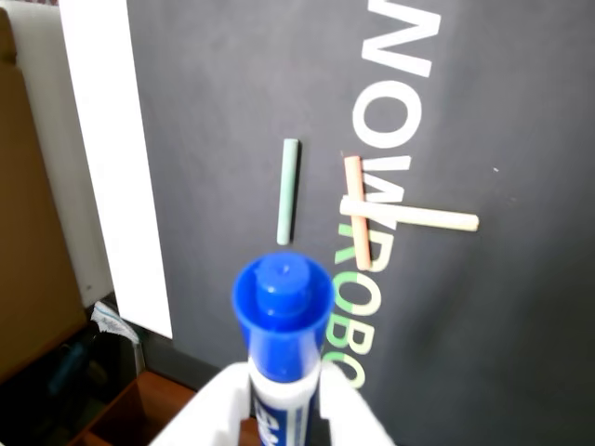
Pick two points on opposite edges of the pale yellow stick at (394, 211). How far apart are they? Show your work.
Actual size: about 8.2 cm
Endpoints: (340, 204), (478, 224)
Apparent size = sqrt((478 - 340)^2 + (224 - 204)^2) = 139 px
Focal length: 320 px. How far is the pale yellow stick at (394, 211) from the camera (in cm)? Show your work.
Depth = focal length * actual size / apparent size = 320 * 8.2 / 139 = 18.9 cm
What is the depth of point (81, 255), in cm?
42.9
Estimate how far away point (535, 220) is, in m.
0.186
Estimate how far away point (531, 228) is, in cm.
18.8
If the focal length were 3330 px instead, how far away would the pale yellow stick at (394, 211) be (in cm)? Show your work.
Depth = focal length * actual size / apparent size = 3330 * 8.2 / 139 = 196.4 cm
